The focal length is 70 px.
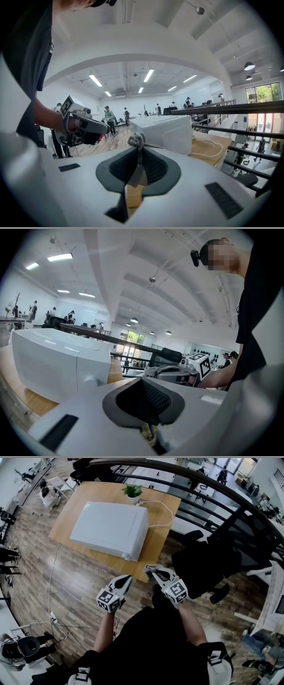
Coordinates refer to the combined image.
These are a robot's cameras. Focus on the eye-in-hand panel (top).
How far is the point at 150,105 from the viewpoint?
18.440 feet

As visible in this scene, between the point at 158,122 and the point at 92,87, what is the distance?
210.69 inches

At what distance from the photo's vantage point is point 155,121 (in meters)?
0.32

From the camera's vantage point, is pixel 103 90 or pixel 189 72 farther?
pixel 103 90

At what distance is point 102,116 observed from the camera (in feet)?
17.88

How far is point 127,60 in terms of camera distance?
3.845 feet

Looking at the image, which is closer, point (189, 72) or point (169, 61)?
point (169, 61)

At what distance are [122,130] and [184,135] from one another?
14.524 ft

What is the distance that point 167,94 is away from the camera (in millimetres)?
5716

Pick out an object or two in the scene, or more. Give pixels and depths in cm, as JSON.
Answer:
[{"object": "cloth", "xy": [136, 141], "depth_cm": 10.5}]

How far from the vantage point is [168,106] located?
18.475 ft

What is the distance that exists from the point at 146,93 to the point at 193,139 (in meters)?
5.43

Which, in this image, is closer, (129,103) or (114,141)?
(114,141)

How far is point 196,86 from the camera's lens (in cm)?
425.9

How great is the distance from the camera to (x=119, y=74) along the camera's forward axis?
136.68 inches

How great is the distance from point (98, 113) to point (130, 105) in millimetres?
2953

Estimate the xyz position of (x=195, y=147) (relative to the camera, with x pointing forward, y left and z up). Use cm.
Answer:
(39.7, -40.2, -26.7)

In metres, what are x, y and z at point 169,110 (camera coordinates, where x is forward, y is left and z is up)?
(1.423, -0.600, 0.029)
